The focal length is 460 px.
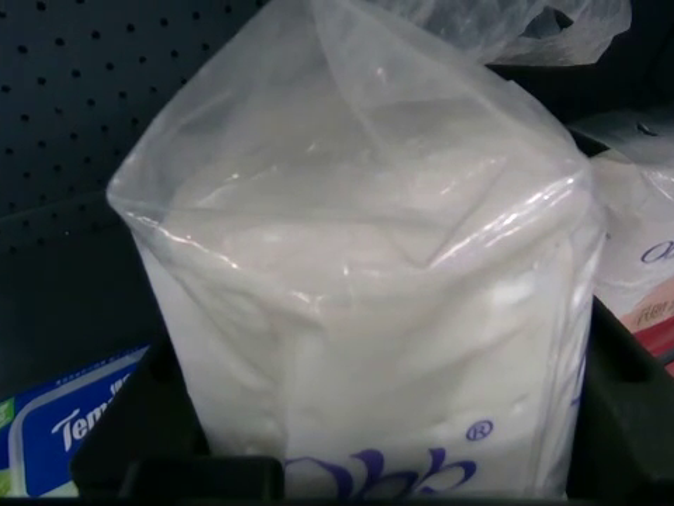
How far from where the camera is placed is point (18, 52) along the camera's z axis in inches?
13.59

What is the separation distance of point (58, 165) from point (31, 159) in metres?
0.02

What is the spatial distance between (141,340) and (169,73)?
0.734 feet

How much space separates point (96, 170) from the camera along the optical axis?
1.415 feet

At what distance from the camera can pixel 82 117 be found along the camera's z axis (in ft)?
1.29

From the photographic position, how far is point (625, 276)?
1.008 ft

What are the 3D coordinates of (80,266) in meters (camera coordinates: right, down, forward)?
(-0.240, 0.013, 0.444)

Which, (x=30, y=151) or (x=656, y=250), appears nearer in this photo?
(x=656, y=250)

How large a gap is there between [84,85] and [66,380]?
0.743 feet

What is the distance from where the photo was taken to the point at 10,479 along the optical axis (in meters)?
0.28

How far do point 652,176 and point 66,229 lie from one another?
0.49 meters

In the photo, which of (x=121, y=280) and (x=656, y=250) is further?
(x=121, y=280)

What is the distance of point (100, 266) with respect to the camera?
0.44 m

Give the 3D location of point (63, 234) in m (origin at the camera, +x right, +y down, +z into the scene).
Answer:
(-0.265, -0.018, 0.462)

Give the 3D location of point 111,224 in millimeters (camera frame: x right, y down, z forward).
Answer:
(-224, -28, 474)

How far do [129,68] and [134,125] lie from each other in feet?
0.17

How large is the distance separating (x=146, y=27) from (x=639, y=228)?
376 mm

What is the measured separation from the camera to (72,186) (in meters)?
0.43

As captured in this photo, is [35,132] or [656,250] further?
[35,132]

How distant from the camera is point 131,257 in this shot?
44.8cm

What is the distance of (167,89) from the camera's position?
15.83 inches
